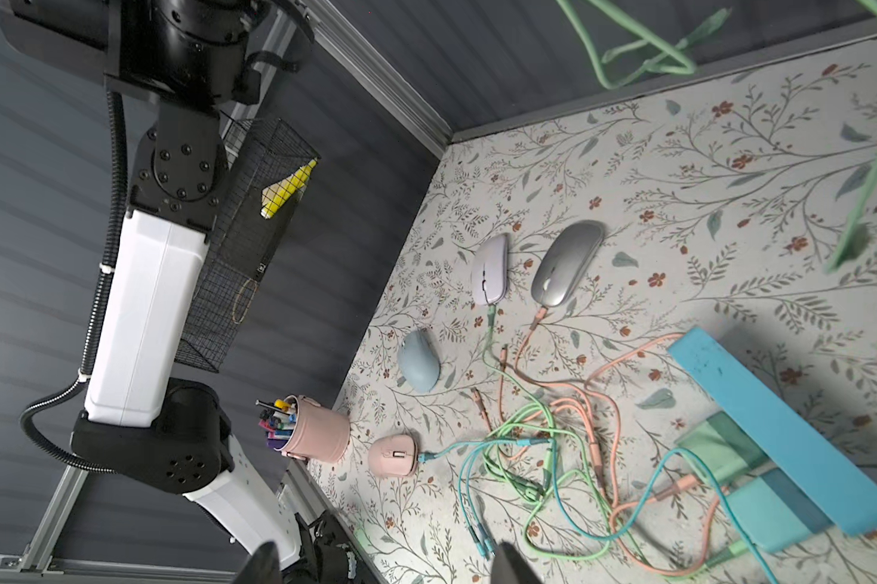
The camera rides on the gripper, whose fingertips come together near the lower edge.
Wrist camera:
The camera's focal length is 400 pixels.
In this image, the blue power strip at pixel (846,495) sits on the gripper's right.
The forward offset of the blue power strip at pixel (846,495) from the gripper's fingertips along the tool axis is 12.3 cm.
